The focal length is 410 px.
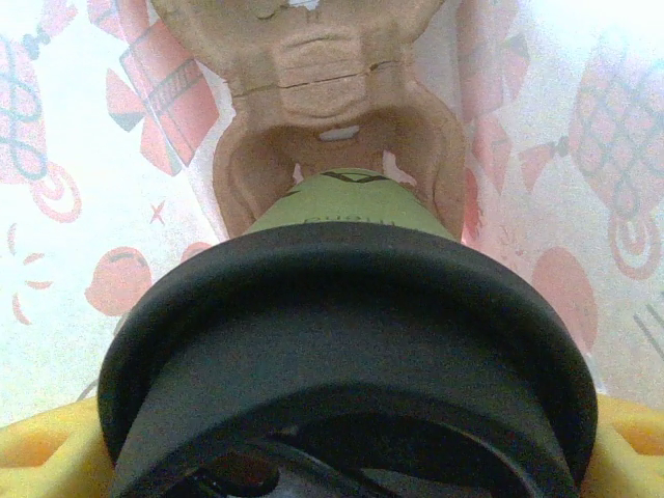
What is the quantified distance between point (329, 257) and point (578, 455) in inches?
2.57

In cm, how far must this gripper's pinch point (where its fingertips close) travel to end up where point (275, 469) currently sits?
2.6

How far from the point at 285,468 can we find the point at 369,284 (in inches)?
1.36

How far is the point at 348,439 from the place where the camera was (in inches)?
2.78

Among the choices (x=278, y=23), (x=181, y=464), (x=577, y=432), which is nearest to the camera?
(x=181, y=464)

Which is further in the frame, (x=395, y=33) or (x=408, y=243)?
(x=395, y=33)

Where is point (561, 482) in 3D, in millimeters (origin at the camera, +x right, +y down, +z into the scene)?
(32, 33, 56)

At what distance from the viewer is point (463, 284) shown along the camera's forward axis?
62 millimetres

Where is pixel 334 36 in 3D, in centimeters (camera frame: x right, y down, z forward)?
(0.0, -7.6, 14.4)

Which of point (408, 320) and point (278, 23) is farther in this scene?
point (278, 23)

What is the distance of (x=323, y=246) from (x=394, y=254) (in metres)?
0.011

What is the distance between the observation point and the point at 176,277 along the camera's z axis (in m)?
0.065

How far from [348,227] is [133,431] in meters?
0.046

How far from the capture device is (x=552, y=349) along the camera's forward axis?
0.068 m

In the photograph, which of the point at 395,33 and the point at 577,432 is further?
the point at 395,33

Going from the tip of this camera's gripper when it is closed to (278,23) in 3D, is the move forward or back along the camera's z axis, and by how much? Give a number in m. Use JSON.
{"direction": "forward", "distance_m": 0.051}

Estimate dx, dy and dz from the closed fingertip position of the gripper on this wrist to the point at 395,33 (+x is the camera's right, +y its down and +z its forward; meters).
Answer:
(0.021, -0.114, 0.054)

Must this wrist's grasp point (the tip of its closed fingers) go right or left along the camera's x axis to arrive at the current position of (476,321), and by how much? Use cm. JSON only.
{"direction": "right", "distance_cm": 2.3}

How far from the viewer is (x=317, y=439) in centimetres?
6.9

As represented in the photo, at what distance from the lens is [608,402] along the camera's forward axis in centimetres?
7.9

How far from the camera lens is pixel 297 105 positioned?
15.5 centimetres

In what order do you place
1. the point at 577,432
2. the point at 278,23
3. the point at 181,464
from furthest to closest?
the point at 278,23 → the point at 577,432 → the point at 181,464

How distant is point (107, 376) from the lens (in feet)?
0.231

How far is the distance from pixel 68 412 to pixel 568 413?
0.311 ft

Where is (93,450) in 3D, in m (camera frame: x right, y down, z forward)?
(-0.047, 0.040, 0.078)

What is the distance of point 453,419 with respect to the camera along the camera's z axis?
5.6 centimetres
